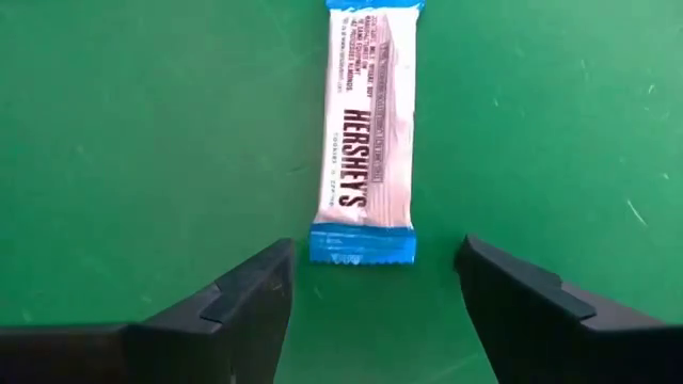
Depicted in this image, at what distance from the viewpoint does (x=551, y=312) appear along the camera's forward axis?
63mm

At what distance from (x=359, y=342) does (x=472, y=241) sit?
1.87 inches

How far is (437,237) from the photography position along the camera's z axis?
110mm

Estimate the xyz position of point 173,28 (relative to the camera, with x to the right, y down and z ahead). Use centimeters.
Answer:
(-6.5, -6.1, 12.8)

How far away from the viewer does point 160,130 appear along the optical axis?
0.124m

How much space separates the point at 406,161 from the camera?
10.5 centimetres

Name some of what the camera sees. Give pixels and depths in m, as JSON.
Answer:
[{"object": "bar", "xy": [366, 131], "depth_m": 0.107}]

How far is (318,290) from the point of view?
0.112 metres

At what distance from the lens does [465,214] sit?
0.360 ft

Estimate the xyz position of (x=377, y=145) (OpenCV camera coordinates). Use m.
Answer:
(0.009, -0.014, 0.106)

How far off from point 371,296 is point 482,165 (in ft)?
0.180

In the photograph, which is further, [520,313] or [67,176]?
[67,176]

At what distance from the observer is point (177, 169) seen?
0.122 m

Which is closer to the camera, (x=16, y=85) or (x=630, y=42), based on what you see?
(x=630, y=42)

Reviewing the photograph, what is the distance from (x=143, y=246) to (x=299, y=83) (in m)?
0.079

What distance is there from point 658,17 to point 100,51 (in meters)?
0.195

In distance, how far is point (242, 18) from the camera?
4.93 inches

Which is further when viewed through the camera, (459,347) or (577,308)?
(459,347)
